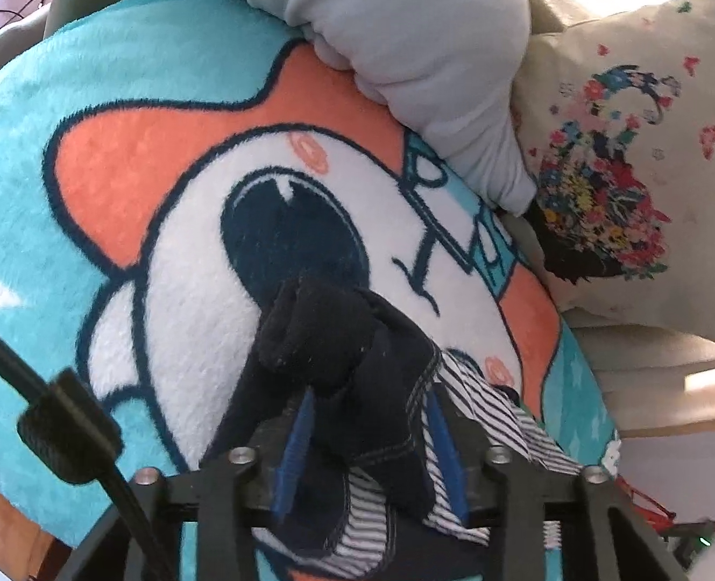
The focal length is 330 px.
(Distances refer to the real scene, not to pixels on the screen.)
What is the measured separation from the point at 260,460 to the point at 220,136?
0.583ft

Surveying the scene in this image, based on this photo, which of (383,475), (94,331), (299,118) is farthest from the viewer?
(299,118)

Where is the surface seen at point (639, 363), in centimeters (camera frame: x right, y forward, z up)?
(45.9, 38.3, -11.5)

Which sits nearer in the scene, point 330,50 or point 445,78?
point 445,78

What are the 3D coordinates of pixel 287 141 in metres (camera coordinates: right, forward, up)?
(-0.047, 0.201, 0.099)

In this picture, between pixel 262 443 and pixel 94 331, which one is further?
pixel 94 331

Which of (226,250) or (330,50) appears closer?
(226,250)

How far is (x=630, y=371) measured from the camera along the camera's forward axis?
42.6 centimetres

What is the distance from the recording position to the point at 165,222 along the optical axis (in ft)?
0.473

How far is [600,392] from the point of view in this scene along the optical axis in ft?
1.568

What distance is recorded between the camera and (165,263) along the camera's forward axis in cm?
14.1

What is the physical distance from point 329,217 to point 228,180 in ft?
0.224

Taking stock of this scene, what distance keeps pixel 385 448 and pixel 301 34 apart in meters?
0.328

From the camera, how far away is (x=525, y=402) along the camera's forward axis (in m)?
0.296

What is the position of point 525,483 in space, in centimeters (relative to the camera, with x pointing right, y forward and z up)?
(3.8, 5.9, -4.4)

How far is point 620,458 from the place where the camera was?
0.630 m

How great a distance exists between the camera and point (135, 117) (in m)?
0.139

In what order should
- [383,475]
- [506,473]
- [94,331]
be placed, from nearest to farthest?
[506,473] < [94,331] < [383,475]

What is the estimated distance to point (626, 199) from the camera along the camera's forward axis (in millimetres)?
193

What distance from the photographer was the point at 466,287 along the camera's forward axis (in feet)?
0.891

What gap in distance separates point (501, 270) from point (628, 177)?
160 millimetres

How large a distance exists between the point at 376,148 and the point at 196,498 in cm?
25.6

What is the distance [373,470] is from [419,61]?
25.7 centimetres
